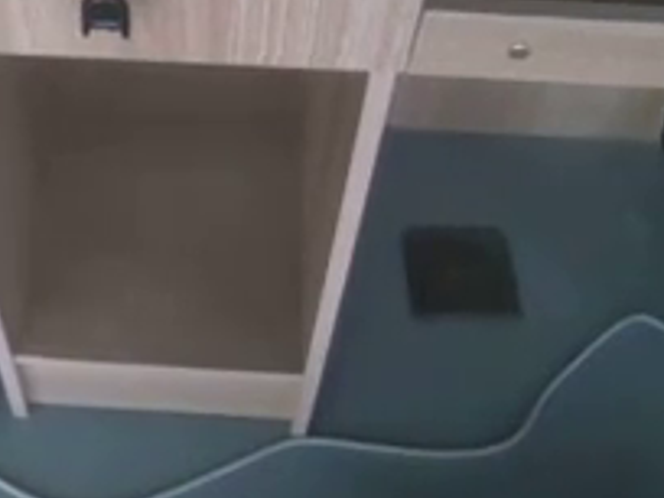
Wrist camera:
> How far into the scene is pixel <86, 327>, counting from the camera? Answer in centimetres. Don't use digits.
One hundred centimetres
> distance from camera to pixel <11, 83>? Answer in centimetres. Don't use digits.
Eighty-seven centimetres
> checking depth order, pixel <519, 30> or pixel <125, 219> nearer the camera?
Pixel <519, 30>
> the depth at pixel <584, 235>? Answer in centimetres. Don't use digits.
One hundred thirty-one centimetres
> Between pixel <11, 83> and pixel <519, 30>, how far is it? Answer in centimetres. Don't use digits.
Forty-five centimetres
